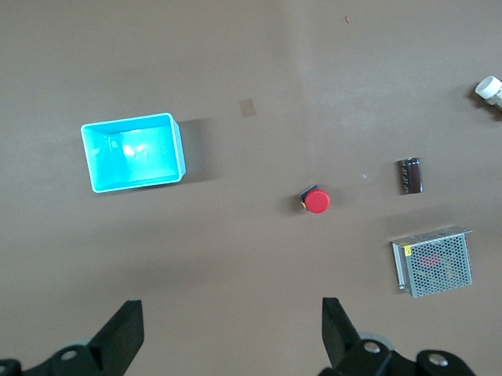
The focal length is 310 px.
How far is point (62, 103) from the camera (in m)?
0.534
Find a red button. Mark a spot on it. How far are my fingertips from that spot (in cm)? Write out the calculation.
Where the fingertips would meet: pixel (234, 306), depth: about 16.4 cm
Red button: pixel (318, 199), depth: about 48.2 cm
Ahead = object depth - fingertip depth = 48.2 - 16.4 = 31.8 cm
Right of the fingertips: about 11.3 cm
Down from the fingertips: about -5.0 cm
Straight-line distance = sqrt(ahead^2 + right^2 + down^2) = sqrt(31.8^2 + 11.3^2 + (-5.0)^2) = 34.1 cm
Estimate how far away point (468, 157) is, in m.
0.551
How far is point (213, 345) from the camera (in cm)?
58.3
